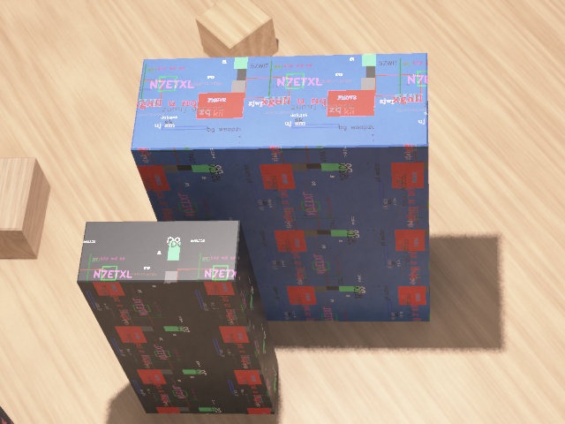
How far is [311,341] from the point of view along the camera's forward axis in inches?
31.59

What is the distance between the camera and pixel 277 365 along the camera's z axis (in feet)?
2.612

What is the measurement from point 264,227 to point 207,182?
0.179 feet

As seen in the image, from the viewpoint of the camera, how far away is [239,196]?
0.680 meters

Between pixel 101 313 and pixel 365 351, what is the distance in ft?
0.662

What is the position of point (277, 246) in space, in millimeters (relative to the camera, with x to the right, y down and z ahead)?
(-3, 21, 726)

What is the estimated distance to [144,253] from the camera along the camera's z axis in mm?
640

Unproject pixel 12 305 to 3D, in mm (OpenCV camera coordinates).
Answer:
(-184, 63, 840)

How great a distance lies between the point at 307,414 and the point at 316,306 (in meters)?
0.069

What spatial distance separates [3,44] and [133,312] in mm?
378

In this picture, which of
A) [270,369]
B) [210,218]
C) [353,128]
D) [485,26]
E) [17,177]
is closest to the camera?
[353,128]

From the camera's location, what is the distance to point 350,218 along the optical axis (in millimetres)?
694

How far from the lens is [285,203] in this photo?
68.4 centimetres

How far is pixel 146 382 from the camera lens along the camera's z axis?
2.445 feet

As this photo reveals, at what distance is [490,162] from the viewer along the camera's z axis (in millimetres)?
858

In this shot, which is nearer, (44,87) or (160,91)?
(160,91)

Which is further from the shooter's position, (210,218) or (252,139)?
(210,218)

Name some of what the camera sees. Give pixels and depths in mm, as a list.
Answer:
- box (300, 173): 656 mm
